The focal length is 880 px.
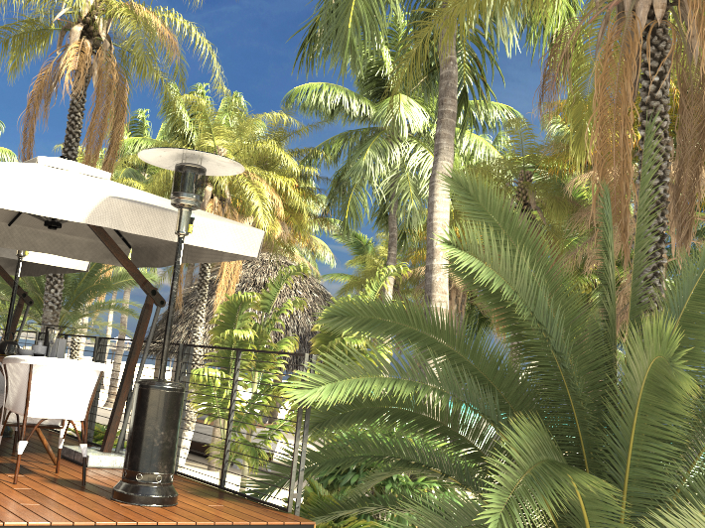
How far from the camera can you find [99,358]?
849cm

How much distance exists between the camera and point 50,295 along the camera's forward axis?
19.7 meters

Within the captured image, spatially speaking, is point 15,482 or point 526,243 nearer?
point 15,482

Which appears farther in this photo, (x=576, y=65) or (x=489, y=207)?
(x=576, y=65)

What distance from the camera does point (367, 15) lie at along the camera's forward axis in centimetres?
1359

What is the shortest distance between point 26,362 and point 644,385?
12.5 ft

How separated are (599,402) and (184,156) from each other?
3.49 m

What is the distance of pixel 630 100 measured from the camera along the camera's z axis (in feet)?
27.3

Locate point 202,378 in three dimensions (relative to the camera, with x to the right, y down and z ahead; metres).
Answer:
(-2.40, 1.82, 14.08)

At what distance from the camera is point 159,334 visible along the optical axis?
83.3 feet

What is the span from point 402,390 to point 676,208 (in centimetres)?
517

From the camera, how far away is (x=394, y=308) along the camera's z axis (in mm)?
7124

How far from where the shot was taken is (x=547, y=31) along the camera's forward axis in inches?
678

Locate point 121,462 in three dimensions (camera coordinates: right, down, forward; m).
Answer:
(-1.76, 1.51, 6.73)

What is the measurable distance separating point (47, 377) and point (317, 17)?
11.6 m

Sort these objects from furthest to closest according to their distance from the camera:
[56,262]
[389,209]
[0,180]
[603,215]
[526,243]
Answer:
[389,209] → [56,262] → [603,215] → [526,243] → [0,180]

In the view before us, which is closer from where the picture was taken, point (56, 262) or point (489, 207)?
point (489, 207)

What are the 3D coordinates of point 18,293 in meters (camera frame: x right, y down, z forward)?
(-3.78, 0.33, 9.83)

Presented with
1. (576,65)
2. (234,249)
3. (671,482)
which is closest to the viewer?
(671,482)

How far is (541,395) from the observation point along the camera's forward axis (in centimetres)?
686

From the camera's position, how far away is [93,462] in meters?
6.60

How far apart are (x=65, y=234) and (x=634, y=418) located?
16.8 ft

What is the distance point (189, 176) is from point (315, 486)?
264 inches
